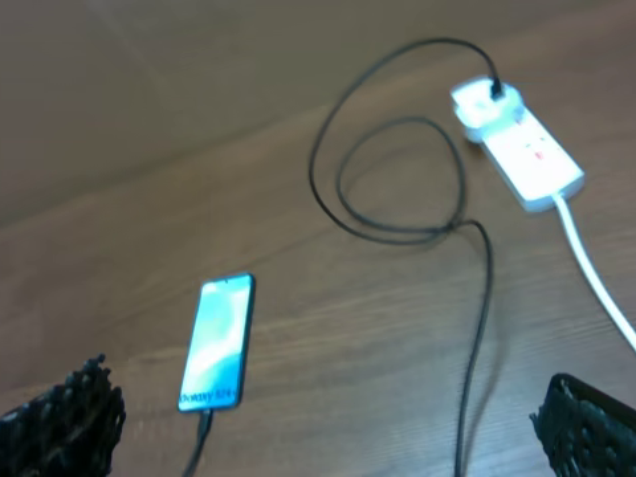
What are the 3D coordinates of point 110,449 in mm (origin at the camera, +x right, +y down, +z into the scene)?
(-44, 45, 92)

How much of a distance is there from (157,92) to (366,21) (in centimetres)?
33.9

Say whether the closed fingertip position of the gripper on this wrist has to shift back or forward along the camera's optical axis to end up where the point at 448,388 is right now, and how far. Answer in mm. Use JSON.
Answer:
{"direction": "forward", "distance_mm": 277}

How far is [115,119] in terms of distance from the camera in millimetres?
721

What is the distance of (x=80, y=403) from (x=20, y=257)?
2.832 ft

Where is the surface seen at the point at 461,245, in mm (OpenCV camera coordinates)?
(152, 8, 447)

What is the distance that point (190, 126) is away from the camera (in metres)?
0.735

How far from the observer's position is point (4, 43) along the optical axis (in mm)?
616

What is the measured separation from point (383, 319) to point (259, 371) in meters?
0.143

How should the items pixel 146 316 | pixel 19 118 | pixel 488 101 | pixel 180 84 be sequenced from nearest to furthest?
pixel 488 101, pixel 146 316, pixel 180 84, pixel 19 118

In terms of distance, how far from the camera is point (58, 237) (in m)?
0.778

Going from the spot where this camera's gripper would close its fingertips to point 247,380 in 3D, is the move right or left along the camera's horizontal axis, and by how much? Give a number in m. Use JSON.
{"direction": "left", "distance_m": 0.078}

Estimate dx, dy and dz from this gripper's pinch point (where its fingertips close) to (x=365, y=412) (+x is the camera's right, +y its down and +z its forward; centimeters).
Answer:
(3.9, 12.4, 29.4)

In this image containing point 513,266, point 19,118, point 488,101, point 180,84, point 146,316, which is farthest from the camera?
point 19,118

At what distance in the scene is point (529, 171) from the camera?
0.436 m

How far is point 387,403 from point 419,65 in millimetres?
505

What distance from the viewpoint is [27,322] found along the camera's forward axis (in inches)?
26.36

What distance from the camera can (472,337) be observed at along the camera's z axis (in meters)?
0.389

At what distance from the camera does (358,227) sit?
1.700ft

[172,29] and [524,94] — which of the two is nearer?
[524,94]

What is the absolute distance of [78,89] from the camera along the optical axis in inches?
26.60

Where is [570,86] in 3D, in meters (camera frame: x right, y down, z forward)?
(0.312, -0.187, 0.512)

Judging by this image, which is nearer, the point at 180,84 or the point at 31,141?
the point at 180,84

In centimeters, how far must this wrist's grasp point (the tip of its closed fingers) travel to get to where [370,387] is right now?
32.6

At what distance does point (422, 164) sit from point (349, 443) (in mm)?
331

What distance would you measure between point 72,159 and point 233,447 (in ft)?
2.021

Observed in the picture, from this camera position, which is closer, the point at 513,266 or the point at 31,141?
the point at 513,266
